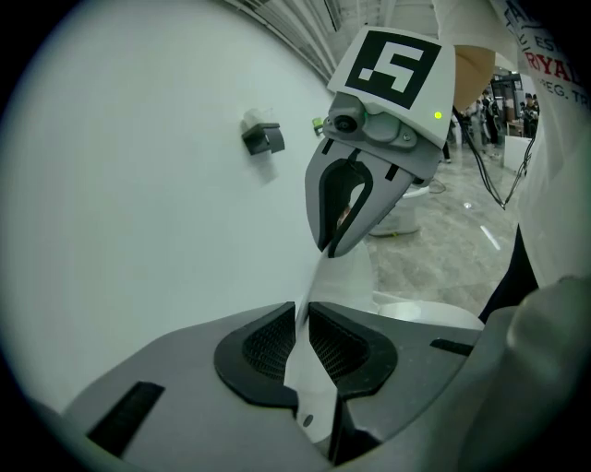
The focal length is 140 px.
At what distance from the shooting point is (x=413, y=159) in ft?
0.273

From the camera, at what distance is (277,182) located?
69.2 centimetres

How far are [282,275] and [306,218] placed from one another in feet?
1.382

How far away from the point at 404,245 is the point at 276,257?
1061 mm

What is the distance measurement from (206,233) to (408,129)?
1.544 ft

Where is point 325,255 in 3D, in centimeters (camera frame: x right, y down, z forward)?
(2.7, 2.3, 13.9)

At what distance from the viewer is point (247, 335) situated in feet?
0.183

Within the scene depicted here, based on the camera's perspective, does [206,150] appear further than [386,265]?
No

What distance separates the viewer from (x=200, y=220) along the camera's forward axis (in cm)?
35.6

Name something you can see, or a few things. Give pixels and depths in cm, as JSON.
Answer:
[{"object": "small dark fitting", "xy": [263, 137], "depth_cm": 49.6}]

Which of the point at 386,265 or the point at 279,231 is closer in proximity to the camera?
the point at 279,231

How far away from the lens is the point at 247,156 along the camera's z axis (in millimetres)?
522

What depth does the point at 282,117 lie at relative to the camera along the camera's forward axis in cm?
77.9

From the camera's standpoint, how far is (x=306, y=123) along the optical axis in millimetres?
1119

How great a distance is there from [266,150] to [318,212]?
23.16 inches

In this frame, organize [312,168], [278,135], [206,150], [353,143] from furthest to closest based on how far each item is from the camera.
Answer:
[278,135] → [206,150] → [312,168] → [353,143]

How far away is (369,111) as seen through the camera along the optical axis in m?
0.086

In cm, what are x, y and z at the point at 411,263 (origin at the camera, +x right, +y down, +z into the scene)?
(83.6, 22.4, 86.6)
